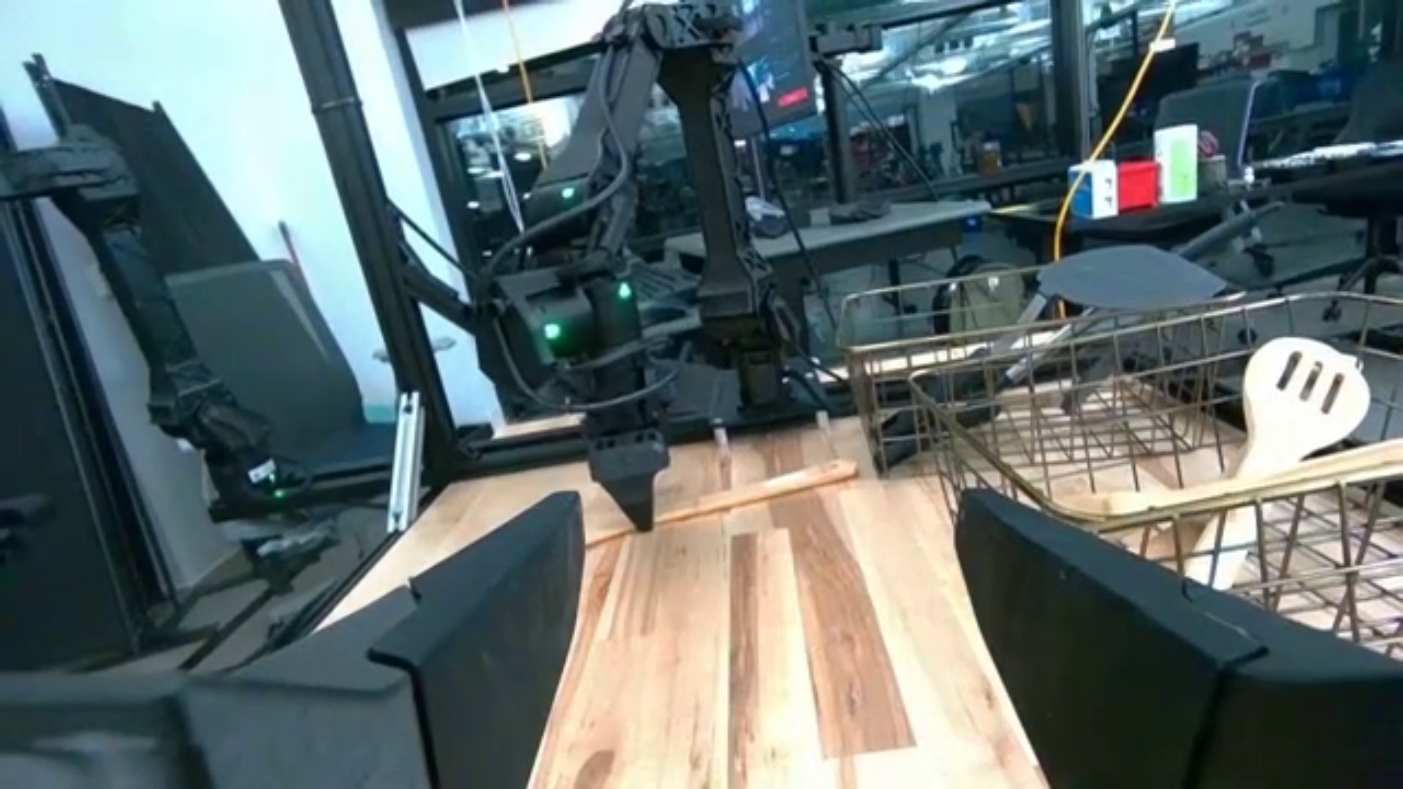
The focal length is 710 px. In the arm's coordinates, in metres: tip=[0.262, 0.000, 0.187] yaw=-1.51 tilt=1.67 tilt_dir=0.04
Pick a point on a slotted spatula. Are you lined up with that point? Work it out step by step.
Slotted spatula: pixel (1303, 384)
Where the gripper would land if it went straight down: below the picture
Offset right in the picture ≈ 0.315 m
Offset up in the picture ≈ 0.295 m
Picture right, in the arm's axes = (cos(yaw), sin(yaw)) = (cos(-1.51), sin(-1.51)) = (0.061, -0.998)
Picture up, in the arm's axes = (-sin(yaw), cos(yaw)) = (0.998, 0.061)
Move = offset right × picture right + offset up × picture up = 0.315 × (0.061, -0.998) + 0.295 × (0.998, 0.061) = (0.314, -0.296) m
Target = tip + move = (0.262, 0.000) + (0.314, -0.296) = (0.576, -0.296) m
Distance to move = √(0.314² + (-0.296)²) = 0.432 m
Lined up (within 0.02 m)? 0.432 ≥ 0.02, so no
